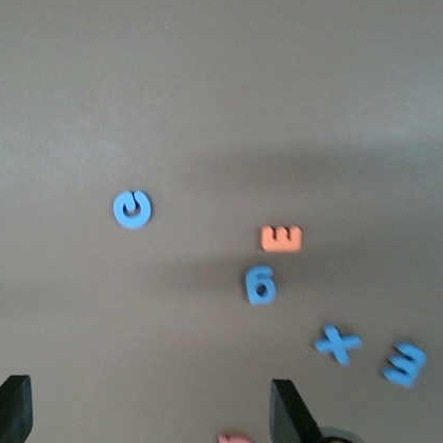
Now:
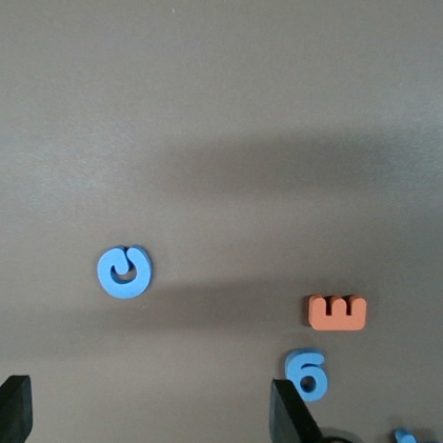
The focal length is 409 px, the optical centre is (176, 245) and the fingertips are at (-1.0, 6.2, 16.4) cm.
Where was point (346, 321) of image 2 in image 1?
[287, 245]
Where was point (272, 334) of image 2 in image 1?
[236, 254]
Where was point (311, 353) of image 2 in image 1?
[264, 268]
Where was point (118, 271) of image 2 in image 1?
[128, 209]
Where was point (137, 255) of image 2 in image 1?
[141, 197]
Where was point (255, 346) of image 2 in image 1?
[223, 263]
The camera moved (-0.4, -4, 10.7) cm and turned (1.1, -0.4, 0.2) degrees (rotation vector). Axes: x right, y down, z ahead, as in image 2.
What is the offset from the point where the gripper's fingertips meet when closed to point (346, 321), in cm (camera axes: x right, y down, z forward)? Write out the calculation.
Match in image 1: (287, 245)
Lens distortion: small
Without the rotation = (287, 245) rotated by (-1.1, 0.4, -0.2) degrees = (290, 252)
Parallax in y = 252 - 321 = -69 px
Pixels from centre = 252 - 245 = 7 px
Depth = (focal length × move down - pixels from centre × move ahead) / parallax = (409 × (-4) - 7 × 10.7) / (-69) = (-1636 - 74.9) / (-69) = -1710.9 / (-69) = 24.8 cm
Right of the camera = (x - centre x) × depth / focal length = (346 - 176) × 24.8 / 409 = 10.3 cm
Down from the camera = (y - centre y) × depth / focal length = (321 - 245) × 24.8 / 409 = 4.6 cm
From the fingertips = (right, down, depth) - fingertips = (10.3, 4.6, 24.8) - (-1.0, 6.2, 16.4) = (11.3, -1.6, 8.4) cm
Between the fingers? no
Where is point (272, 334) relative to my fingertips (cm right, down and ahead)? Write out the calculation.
Match in image 1: (236, 254)
Lens distortion: small
Without the rotation = (236, 254) rotated by (-1.1, 0.4, -0.2) degrees = (239, 262)
Parallax in y = 262 - 334 = -72 px
Pixels from centre = 262 - 245 = 17 px
Depth = (focal length × move down - pixels from centre × move ahead) / parallax = (409 × (-4) - 17 × 10.7) / (-72) = (-1636 - 181.9) / (-72) = -1817.9 / (-72) = 25.2 cm
Right of the camera = (x - centre x) × depth / focal length = (272 - 176) × 25.2 / 409 = 5.9 cm
Down from the camera = (y - centre y) × depth / focal length = (334 - 245) × 25.2 / 409 = 5.5 cm
From the fingertips = (right, down, depth) - fingertips = (5.9, 5.5, 25.2) - (-1.0, 6.2, 16.4) = (6.9, -0.7, 8.8) cm
Between the fingers? no
